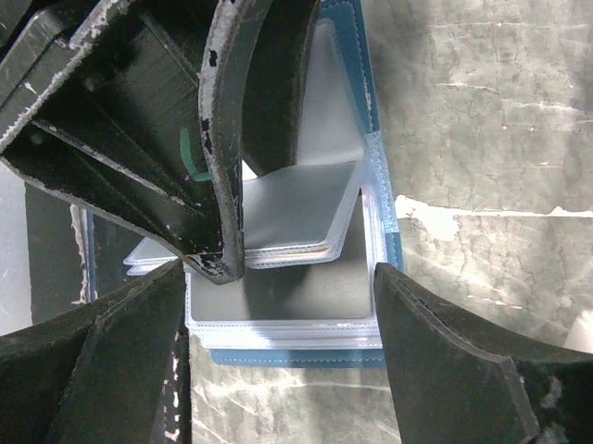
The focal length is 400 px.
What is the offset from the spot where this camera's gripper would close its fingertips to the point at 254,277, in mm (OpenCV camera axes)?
(-11, 6, 25)

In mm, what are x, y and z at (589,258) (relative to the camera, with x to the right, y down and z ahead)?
(107, 13, 147)

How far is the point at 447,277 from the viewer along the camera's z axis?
0.167m

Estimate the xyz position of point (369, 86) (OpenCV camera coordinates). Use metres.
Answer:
(0.030, -0.056, 0.166)

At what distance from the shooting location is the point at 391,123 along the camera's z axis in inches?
6.73

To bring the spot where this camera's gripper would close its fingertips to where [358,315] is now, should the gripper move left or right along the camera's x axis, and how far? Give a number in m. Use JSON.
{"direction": "right", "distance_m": 0.031}

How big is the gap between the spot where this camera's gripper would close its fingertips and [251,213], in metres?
0.024

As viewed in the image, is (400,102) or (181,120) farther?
(400,102)

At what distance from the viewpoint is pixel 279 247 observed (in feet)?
0.431

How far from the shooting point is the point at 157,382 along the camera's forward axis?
11.8 centimetres

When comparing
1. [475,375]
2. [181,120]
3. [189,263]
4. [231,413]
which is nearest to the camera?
[475,375]

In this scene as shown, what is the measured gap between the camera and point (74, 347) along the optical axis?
74 mm

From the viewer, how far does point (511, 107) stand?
153mm

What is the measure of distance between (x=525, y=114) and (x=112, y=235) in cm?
21.8

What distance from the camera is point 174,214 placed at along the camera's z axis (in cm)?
12.4

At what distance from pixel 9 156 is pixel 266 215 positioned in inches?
3.17

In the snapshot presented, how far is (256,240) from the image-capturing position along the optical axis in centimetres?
13.9

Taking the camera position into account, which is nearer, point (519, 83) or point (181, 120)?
point (181, 120)

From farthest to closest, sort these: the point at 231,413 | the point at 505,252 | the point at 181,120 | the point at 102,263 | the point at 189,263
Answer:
the point at 102,263 → the point at 231,413 → the point at 505,252 → the point at 189,263 → the point at 181,120

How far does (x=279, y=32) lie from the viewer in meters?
0.135

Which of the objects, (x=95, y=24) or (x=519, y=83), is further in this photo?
(x=519, y=83)

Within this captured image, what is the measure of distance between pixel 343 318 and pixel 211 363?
0.093 meters

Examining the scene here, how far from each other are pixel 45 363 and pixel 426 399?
7.6 centimetres

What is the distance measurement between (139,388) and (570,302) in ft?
0.498

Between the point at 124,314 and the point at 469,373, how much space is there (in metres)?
0.076

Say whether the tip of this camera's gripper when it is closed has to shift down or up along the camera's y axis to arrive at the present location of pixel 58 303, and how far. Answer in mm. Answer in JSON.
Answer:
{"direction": "down", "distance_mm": 34}

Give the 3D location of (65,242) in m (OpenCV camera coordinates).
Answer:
(-0.143, 0.013, 0.245)
